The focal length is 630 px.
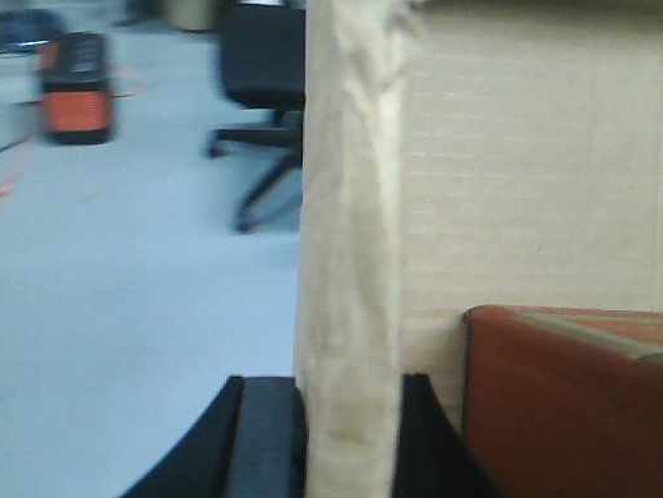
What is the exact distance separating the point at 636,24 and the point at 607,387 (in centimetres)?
17.8

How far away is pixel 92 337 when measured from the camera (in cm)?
107.3

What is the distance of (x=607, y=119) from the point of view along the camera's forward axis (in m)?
0.278

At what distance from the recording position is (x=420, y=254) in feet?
0.862

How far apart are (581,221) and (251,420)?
21.7 cm

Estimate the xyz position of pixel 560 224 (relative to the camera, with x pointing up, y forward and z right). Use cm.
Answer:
(1.1, 27.3, 9.7)

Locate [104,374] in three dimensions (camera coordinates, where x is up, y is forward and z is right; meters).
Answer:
(-0.211, 1.062, -0.382)

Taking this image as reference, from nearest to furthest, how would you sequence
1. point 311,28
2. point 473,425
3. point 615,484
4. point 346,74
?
point 346,74 < point 311,28 < point 615,484 < point 473,425

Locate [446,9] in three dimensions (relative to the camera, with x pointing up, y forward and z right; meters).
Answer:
(0.099, 0.262, 0.047)

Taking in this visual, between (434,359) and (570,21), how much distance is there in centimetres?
15.4

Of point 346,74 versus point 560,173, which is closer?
point 346,74

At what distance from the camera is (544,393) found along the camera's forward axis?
20.8 centimetres

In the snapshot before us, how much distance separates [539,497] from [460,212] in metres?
0.111

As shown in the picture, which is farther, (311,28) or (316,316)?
(311,28)

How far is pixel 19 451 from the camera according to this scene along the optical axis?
3.330ft

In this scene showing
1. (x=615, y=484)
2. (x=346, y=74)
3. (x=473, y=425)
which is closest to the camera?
(x=346, y=74)

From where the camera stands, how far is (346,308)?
8.2 cm

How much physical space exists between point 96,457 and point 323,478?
1177 mm

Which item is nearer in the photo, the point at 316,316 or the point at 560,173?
the point at 316,316

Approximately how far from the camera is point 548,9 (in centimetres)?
26.8

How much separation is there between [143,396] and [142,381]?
33 mm

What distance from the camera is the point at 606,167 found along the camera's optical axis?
278 millimetres

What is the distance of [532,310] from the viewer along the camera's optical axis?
0.249 metres
